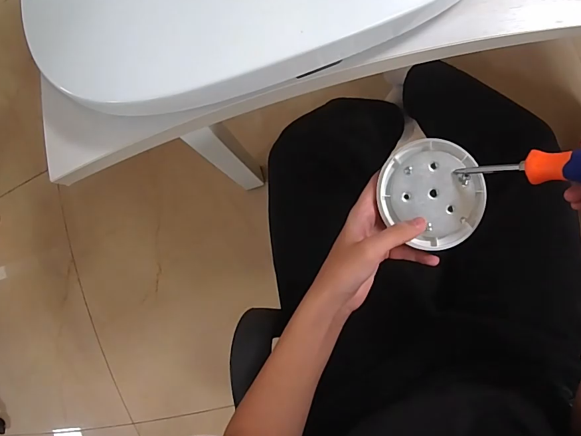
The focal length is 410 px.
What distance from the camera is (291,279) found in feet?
1.774

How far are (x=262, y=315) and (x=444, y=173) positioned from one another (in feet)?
0.913

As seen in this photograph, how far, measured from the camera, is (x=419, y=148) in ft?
1.240

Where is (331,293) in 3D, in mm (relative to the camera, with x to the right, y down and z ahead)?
(37, 70, 372)

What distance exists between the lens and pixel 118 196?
1.036m

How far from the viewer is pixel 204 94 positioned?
0.239m

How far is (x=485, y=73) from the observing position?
95.0cm

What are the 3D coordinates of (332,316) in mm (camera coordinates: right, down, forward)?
(38, 94, 382)

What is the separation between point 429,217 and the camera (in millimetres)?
373

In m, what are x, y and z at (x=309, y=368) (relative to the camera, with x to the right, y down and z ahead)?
(0.015, 0.149, 0.389)

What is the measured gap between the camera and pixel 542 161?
280 mm

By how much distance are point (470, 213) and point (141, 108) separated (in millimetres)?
304

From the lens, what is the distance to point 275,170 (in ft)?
1.886

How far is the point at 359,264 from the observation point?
1.175 feet
